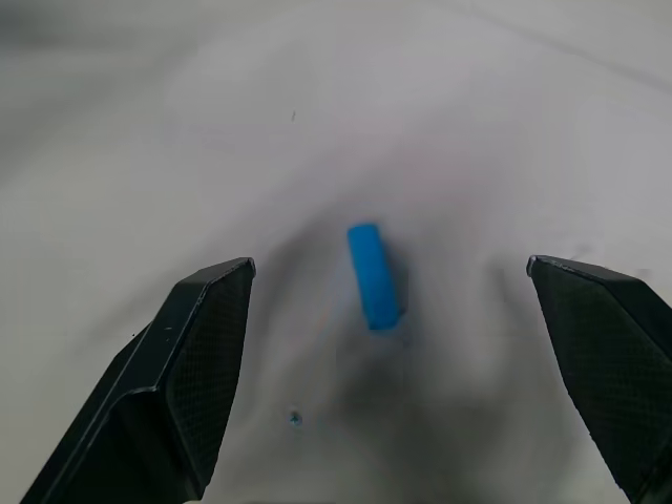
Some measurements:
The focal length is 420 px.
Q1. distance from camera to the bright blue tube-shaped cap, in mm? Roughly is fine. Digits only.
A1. 127

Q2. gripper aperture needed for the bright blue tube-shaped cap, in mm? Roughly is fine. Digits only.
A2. 11

